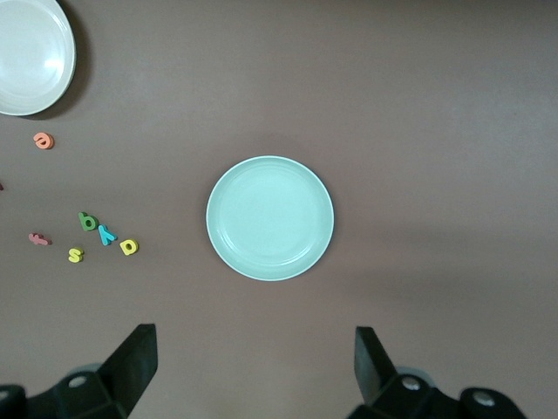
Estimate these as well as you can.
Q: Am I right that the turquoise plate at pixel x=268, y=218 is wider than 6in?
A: yes
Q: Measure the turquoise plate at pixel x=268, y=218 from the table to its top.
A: approximately 0.7in
